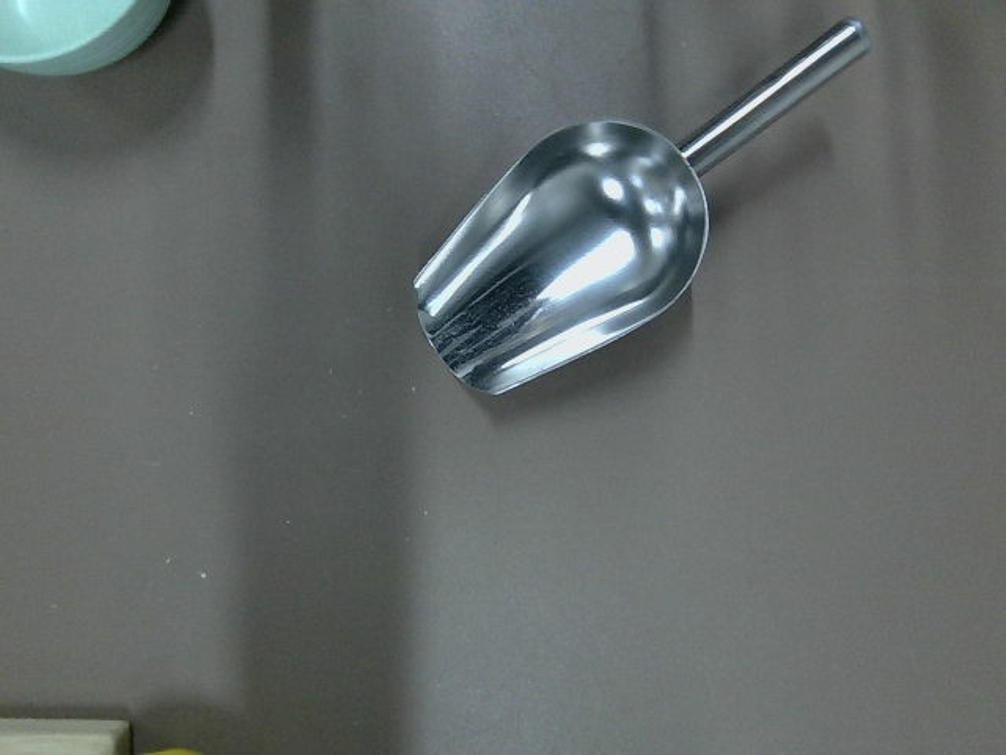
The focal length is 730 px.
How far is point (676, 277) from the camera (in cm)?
32.8
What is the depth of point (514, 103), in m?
0.369
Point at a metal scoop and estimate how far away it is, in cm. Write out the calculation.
Location: (566, 254)
Endpoints: (609, 122), (697, 269)
Apparent span = √((697 - 609)² + (269 - 122)²) = 171 px
Real span ≈ 7.6 cm
Distance from the camera = focal length · real span / apparent span = 730 · 7.6 / 171 = 32.4 cm
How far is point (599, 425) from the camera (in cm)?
36.1
